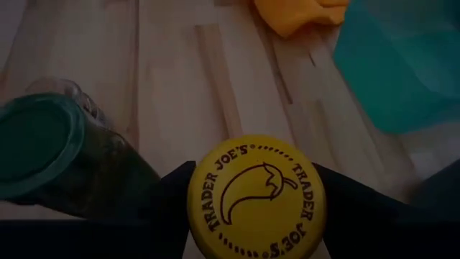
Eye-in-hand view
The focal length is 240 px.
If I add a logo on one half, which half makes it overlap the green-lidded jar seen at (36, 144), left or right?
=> left
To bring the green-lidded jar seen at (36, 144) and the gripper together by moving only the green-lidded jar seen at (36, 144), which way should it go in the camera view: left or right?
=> right
